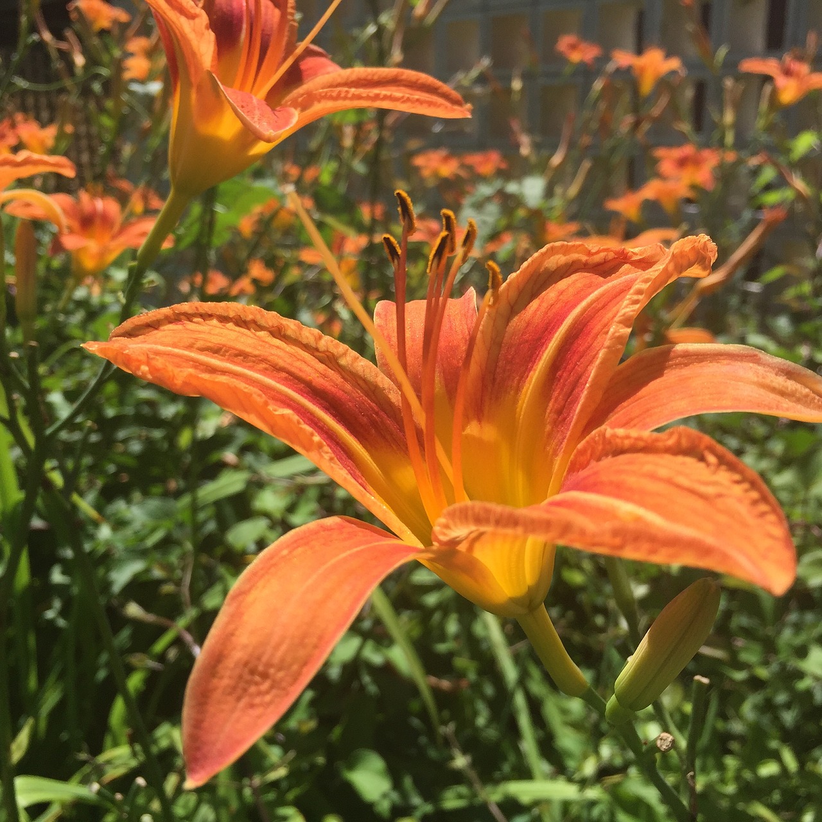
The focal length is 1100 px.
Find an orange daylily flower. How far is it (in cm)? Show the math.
Location: (94, 230)
Edges: (14, 212), (169, 245)
Size in the image = √((169 − 14)² + (245 − 212)²) = 158 px
Real size ≈ 7.4 cm
Distance = focal length × real size ÷ size in the image = 1100 × 7.4 ÷ 158 = 51.5 cm
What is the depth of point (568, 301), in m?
0.279
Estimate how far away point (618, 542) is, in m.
0.187
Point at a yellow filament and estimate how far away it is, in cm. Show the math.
Location: (377, 341)
Edges: (296, 193), (442, 508)
Size in the image = √((442 − 296)² + (508 − 193)²) = 347 px
Real size ≈ 7.9 cm
Distance = focal length × real size ÷ size in the image = 1100 × 7.9 ÷ 347 = 25.0 cm
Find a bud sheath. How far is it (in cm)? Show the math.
Location: (668, 646)
Edges: (617, 712), (714, 582)
Size in the image = √((714 − 617)² + (712 − 582)²) = 162 px
Real size ≈ 3.3 cm
Distance = focal length × real size ÷ size in the image = 1100 × 3.3 ÷ 162 = 22.4 cm
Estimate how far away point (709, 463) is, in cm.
20.3
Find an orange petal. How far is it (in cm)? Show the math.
Location: (651, 507)
Edges: (446, 510), (784, 517)
Size in the image = √((784 − 446)² + (517 − 510)²) = 338 px
Real size ≈ 6.0 cm
Distance = focal length × real size ÷ size in the image = 1100 × 6.0 ÷ 338 = 19.5 cm
